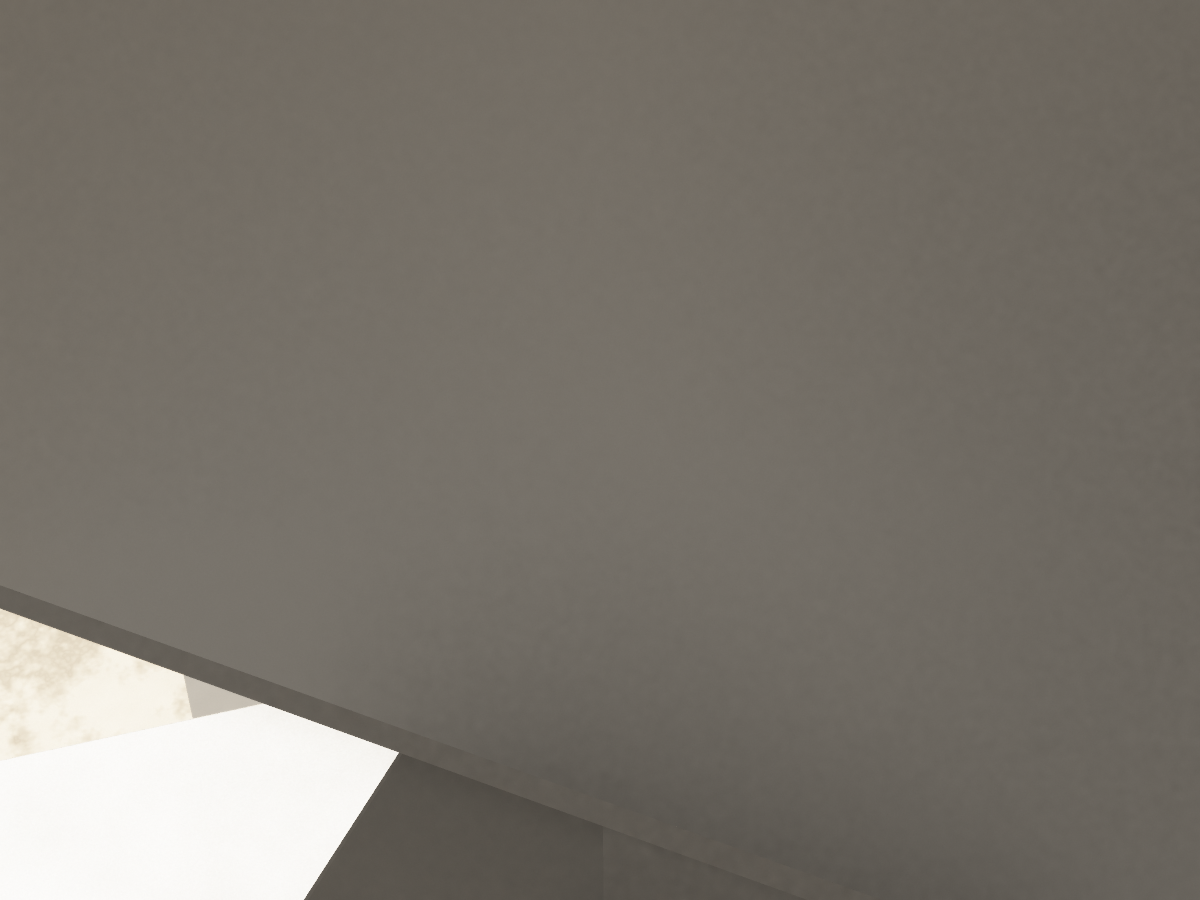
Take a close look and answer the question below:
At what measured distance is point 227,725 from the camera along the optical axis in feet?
2.12

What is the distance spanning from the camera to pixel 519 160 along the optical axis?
39.5cm

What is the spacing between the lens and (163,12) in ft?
1.34

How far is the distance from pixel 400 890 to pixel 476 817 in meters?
0.03

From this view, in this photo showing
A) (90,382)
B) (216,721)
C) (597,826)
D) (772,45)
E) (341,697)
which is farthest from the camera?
(216,721)

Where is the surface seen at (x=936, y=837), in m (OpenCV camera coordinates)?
(0.074, 0.085, 0.472)

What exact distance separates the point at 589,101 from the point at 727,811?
191 millimetres

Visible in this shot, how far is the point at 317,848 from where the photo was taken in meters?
0.61

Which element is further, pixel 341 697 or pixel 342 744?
pixel 342 744

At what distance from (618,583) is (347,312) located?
0.08m

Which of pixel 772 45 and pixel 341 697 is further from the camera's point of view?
pixel 341 697

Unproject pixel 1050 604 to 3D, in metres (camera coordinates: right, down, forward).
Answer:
(0.086, 0.030, 0.411)

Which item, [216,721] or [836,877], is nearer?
[836,877]

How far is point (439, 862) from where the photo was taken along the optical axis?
1.965 ft

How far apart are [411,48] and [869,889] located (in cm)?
22.6

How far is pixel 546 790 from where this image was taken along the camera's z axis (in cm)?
52.4

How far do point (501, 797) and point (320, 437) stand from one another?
180mm

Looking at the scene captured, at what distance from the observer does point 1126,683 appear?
1.367ft

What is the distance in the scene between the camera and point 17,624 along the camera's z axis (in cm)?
185.5

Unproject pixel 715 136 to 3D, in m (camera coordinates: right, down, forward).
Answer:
(0.020, -0.054, 0.372)

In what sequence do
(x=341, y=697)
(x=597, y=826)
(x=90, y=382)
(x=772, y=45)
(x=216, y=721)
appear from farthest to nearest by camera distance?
(x=216, y=721) > (x=597, y=826) > (x=341, y=697) > (x=90, y=382) > (x=772, y=45)

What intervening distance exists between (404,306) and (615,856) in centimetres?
18.1

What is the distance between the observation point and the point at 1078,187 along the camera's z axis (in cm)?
34.8
